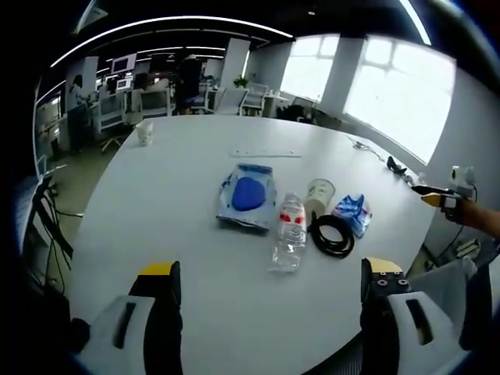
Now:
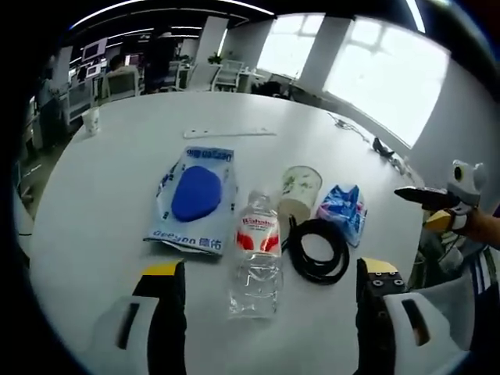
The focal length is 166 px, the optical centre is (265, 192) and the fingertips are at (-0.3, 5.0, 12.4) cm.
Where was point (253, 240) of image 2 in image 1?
[290, 218]
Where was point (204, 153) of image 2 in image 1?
[250, 168]
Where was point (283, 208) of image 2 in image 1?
[307, 206]
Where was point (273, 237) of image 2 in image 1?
[302, 217]
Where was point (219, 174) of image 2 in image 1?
[263, 183]
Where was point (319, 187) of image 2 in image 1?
[332, 194]
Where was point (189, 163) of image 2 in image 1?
[240, 174]
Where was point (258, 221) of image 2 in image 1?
[293, 208]
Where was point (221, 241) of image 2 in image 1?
[268, 222]
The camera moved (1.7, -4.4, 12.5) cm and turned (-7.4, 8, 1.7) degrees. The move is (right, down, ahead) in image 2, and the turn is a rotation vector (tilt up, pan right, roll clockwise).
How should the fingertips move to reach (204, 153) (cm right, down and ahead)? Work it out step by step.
Same point in image 1: (250, 168)
Lens distortion: too large to triangulate
Estimated depth ~ 30.0 cm
Right of the camera ~ -11.9 cm
Down from the camera ~ -7.5 cm
Offset = (right, down, depth) - fingertips = (-11.9, -7.5, 30.0) - (-0.3, 5.0, 12.4) = (-11.6, -12.5, 17.6) cm
If I closed now, would that point be between the fingertips? no
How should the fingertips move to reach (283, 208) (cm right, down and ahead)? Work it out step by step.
Same point in image 1: (307, 206)
Lens distortion: small
Corrected for the turn = (307, 206) rotated by (7.4, -8, -1.7) degrees = (283, 184)
Shift in y = 184 - 208 = -24 px
Pixels from centre = 184 - 192 = -8 px
Depth = (focal length * move down - pixels from centre * move ahead) / shift = (166 * (-4.4) - (-8) * 12.5) / (-24) = (-730.4 - (-100)) / (-24) = -630.4 / (-24) = 26.3 cm
Right of the camera ~ 2.8 cm
Down from the camera ~ 2.7 cm
Offset = (right, down, depth) - fingertips = (2.8, 2.7, 26.3) - (-0.3, 5.0, 12.4) = (3.1, -2.3, 13.9) cm
If I closed now, would that point be between the fingertips? no
